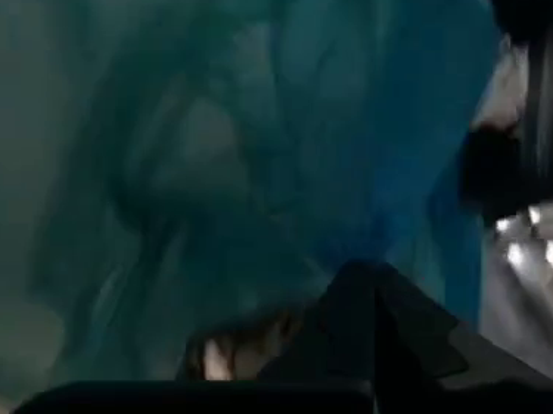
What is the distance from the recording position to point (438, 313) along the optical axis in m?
0.075

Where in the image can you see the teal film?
(196,153)

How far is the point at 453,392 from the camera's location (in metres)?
0.054

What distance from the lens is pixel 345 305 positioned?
0.081 m

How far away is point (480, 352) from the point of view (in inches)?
2.46

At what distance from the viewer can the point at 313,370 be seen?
0.199 feet

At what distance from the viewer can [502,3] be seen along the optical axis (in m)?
0.146

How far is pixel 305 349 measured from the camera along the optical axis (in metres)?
0.066

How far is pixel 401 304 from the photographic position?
0.081m
